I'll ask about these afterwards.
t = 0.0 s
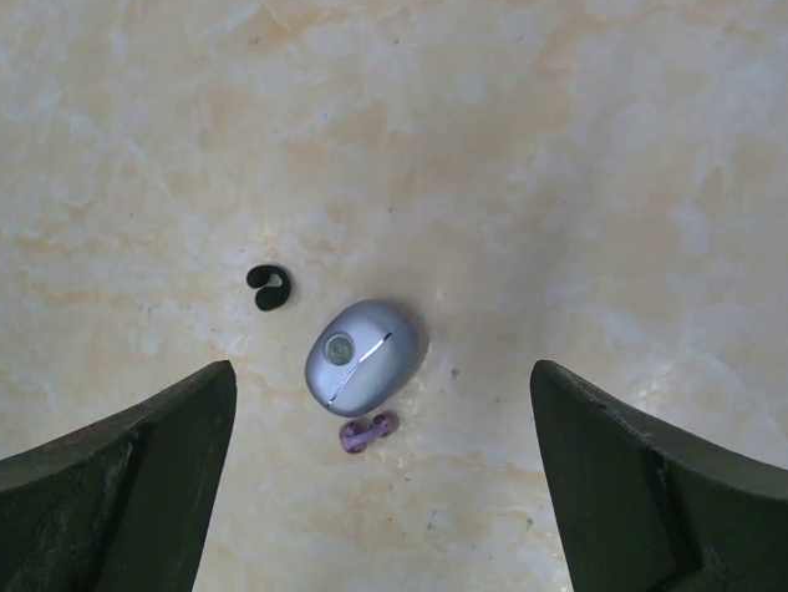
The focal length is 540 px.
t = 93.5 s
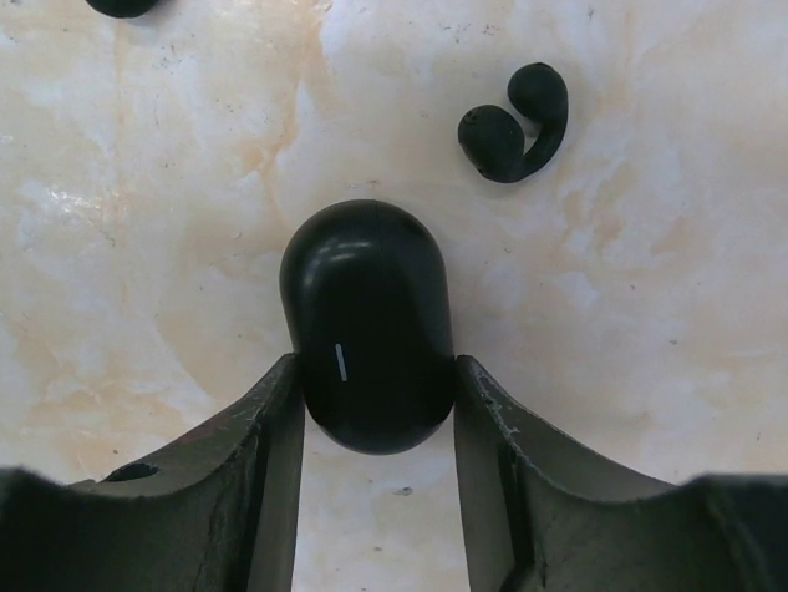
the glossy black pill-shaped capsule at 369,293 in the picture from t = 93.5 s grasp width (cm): 3.8
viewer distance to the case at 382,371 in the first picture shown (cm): 26.6
